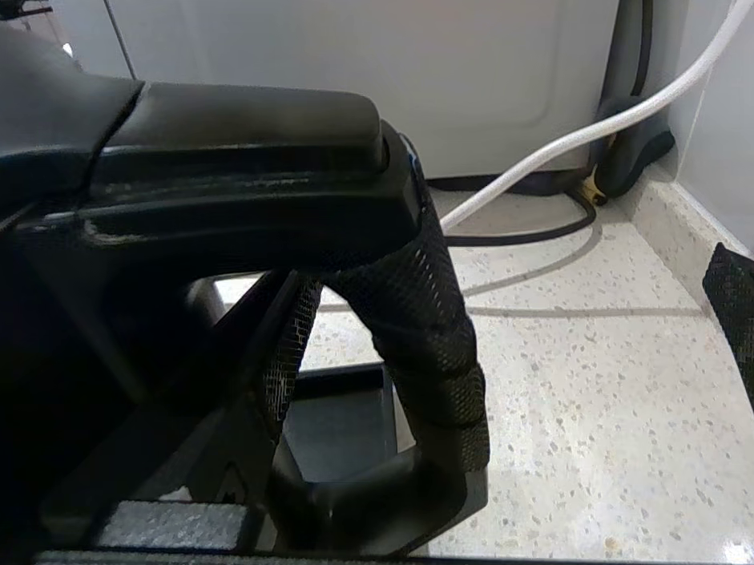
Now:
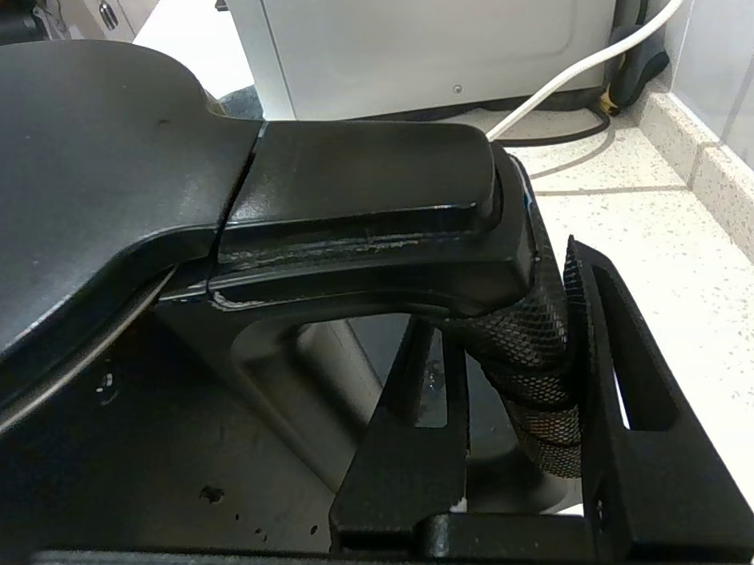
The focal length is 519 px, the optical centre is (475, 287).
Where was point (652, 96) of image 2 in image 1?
[651, 185]
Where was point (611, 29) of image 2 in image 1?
[599, 101]
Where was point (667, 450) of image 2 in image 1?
on the gripper
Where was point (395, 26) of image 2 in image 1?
[310, 77]
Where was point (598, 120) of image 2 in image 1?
[580, 211]
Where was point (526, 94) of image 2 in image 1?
[492, 173]
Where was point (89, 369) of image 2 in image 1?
out of view
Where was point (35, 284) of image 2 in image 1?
out of view
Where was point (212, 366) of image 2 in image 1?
on the gripper
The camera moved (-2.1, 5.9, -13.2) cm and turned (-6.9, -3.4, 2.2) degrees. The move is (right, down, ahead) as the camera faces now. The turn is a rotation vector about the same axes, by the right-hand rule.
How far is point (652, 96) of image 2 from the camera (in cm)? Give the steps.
Same point in image 1: (651, 185)
Lens distortion: small
With the camera's turn undone = (651, 185) rotated by (6.9, 3.4, -2.2) degrees = (687, 107)
Disparity in x = 687 - 652 = 35 px
Pixels from centre = 687 - 475 = 212 px
Depth = (focal length * move right - pixels from centre * move ahead) / disparity = (519 * (-2.1) - 212 * (-13.2)) / 35 = (-1089.9 - (-2798.4)) / 35 = 1708.5 / 35 = 48.8 cm
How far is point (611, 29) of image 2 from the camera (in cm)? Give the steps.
Same point in image 1: (599, 101)
Lens distortion: small
With the camera's turn undone = (599, 101) rotated by (6.9, 3.4, -2.2) degrees = (631, 17)
Disparity in x = 631 - 611 = 20 px
Pixels from centre = 631 - 475 = 156 px
Depth = (focal length * move right - pixels from centre * move ahead) / disparity = (519 * (-2.1) - 156 * (-13.2)) / 20 = (-1089.9 - (-2059.2)) / 20 = 969.3 / 20 = 48.5 cm
